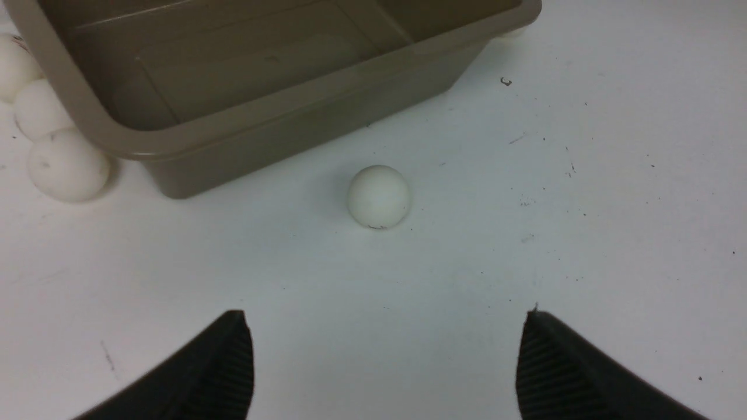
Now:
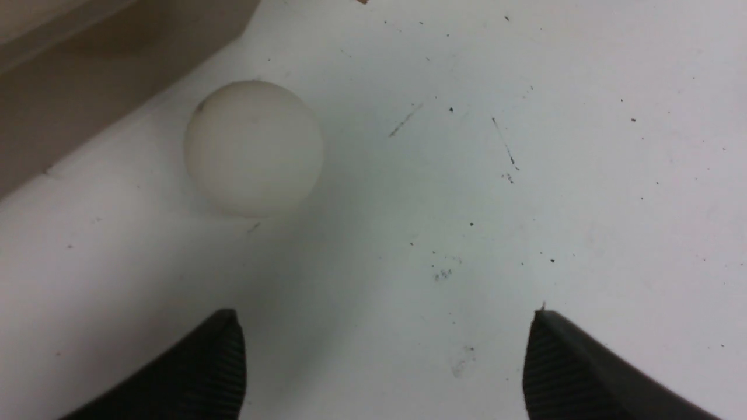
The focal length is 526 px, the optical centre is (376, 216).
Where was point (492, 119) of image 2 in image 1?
[566, 148]
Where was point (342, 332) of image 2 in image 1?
[476, 210]
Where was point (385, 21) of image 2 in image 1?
[518, 97]
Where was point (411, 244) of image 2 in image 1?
[513, 187]
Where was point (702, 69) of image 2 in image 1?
[711, 152]
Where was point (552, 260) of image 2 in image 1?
[584, 213]
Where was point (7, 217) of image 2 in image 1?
[358, 138]
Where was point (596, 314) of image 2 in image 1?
[603, 241]
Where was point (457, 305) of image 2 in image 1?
[530, 216]
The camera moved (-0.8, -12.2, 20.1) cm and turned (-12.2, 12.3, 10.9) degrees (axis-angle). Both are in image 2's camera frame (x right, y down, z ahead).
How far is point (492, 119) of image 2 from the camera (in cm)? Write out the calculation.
Same point in image 1: (566, 148)
Lens distortion: small
Corrected for the turn = (566, 148) rotated by (12.2, -12.3, -10.9) degrees = (426, 11)
Parallax in y = 11 - 119 = -108 px
Pixels from centre = 11 - 216 = -205 px
Depth = (focal length * move down - pixels from centre * move ahead) / parallax = (526 * (-12.2) - (-205) * 20.1) / (-108) = (-6417.2 - (-4120.5)) / (-108) = -2296.7 / (-108) = 21.3 cm
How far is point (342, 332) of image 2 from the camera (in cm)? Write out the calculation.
Same point in image 1: (476, 210)
Lens distortion: small
Corrected for the turn = (476, 210) rotated by (12.2, -12.3, -10.9) degrees = (350, 89)
Parallax in y = 89 - 332 = -243 px
Pixels from centre = 89 - 216 = -127 px
Depth = (focal length * move down - pixels from centre * move ahead) / parallax = (526 * (-12.2) - (-127) * 20.1) / (-243) = (-6417.2 - (-2552.7)) / (-243) = -3864.5 / (-243) = 15.9 cm
